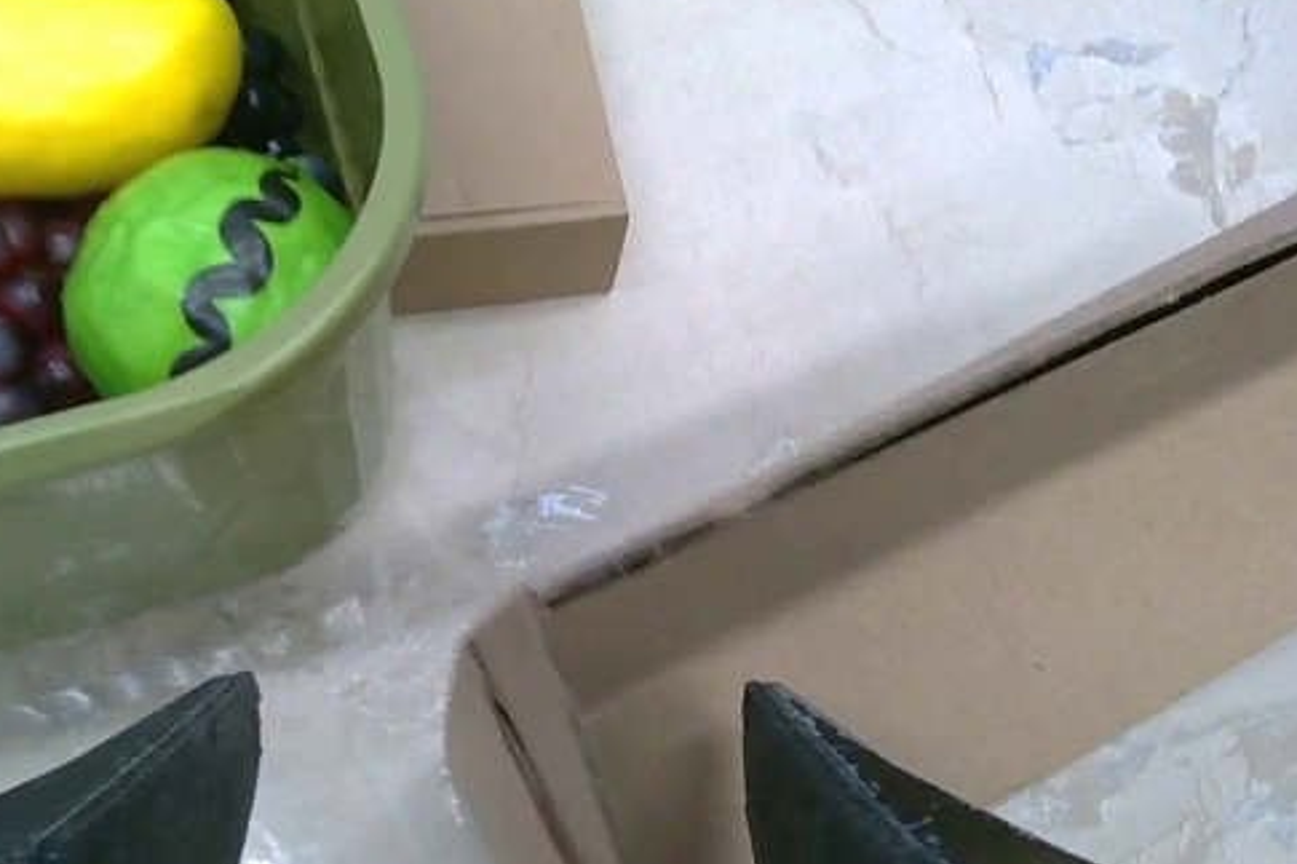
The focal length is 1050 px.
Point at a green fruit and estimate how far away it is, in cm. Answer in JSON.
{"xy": [212, 242], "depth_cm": 24.4}
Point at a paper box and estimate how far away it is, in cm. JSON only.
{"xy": [1033, 555], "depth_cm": 18.6}
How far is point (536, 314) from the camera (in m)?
0.40
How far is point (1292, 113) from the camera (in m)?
0.46
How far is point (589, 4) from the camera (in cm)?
45.4
